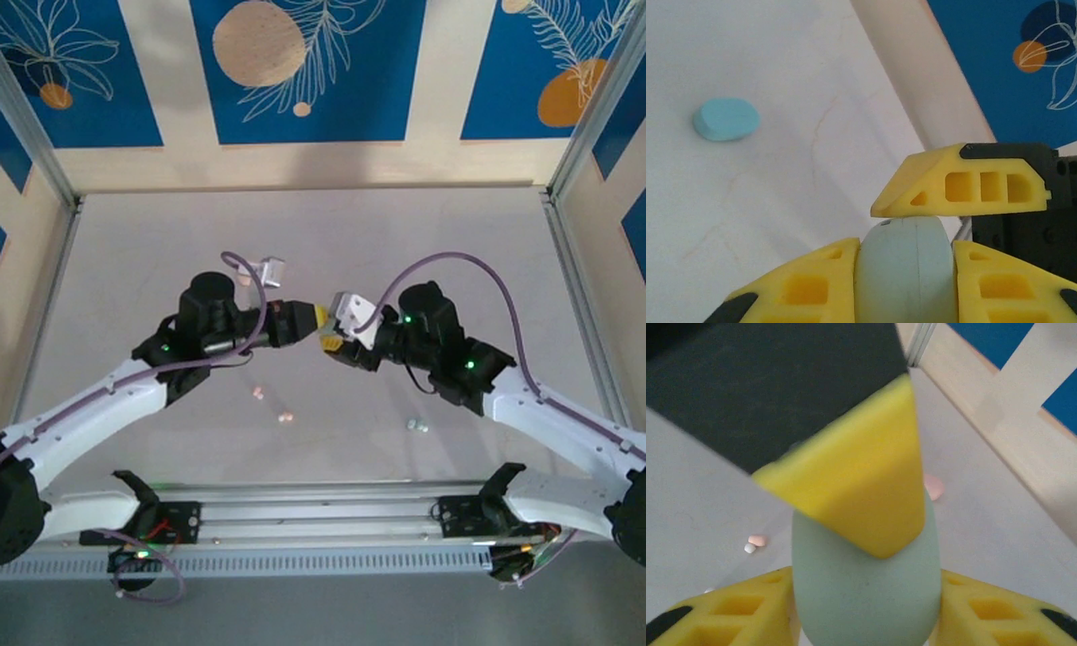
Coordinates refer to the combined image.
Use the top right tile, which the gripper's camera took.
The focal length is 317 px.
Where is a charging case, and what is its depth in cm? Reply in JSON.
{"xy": [907, 276], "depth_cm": 7.1}
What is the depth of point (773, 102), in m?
0.40
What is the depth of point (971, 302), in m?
0.06
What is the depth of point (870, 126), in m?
0.55
